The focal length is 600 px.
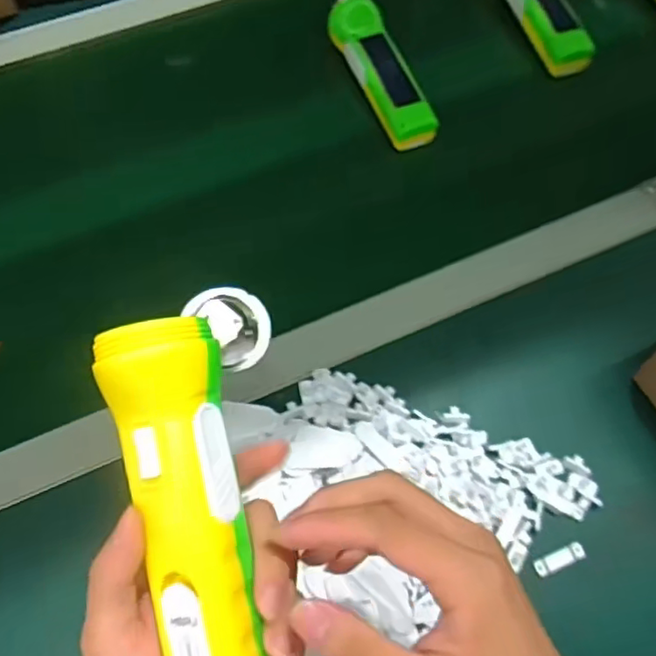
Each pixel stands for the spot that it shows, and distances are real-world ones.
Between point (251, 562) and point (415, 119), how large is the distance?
1.462 ft

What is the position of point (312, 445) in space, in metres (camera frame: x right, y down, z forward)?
(-0.011, 0.086, 0.432)

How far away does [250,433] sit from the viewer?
1.452 ft

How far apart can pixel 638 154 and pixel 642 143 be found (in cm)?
1.2

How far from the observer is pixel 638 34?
0.69 meters

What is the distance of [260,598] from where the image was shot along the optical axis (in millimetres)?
239

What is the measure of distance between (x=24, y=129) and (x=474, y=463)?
0.60 m

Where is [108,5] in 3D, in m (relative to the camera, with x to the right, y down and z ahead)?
(-0.245, -0.357, 0.682)

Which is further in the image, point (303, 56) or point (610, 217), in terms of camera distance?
point (303, 56)

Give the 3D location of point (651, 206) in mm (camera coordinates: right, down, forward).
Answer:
(284, -105, 536)

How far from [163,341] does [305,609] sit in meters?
0.12

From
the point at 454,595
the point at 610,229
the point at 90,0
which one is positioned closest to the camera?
the point at 454,595

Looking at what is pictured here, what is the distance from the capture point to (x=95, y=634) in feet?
0.76

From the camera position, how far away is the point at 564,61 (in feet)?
2.04

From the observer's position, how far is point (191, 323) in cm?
24.8

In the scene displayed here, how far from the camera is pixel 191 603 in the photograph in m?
0.23

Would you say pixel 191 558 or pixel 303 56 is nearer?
pixel 191 558

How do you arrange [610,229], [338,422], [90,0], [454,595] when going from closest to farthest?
[454,595] → [338,422] → [610,229] → [90,0]

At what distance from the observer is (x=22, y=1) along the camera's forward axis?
64.8 cm

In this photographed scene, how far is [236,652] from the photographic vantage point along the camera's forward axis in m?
0.23

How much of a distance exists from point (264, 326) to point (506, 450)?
0.748 ft

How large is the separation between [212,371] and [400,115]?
402 mm

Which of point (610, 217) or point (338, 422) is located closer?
point (338, 422)
